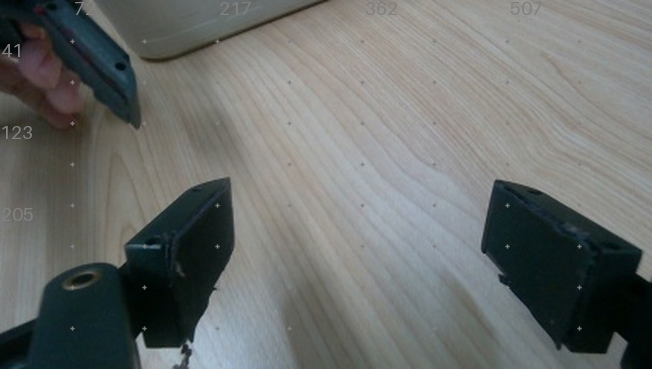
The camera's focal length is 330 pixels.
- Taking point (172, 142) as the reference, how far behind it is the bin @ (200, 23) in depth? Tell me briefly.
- The bin @ (200, 23) is farther by 0.036 m.
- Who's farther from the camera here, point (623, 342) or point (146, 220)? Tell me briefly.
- Point (146, 220) is further away.
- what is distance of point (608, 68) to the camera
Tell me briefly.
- About 0.165 m.
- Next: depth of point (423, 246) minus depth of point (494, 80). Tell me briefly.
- About -0.046 m.
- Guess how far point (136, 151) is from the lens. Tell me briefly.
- Roughly 0.173 m from the viewpoint.
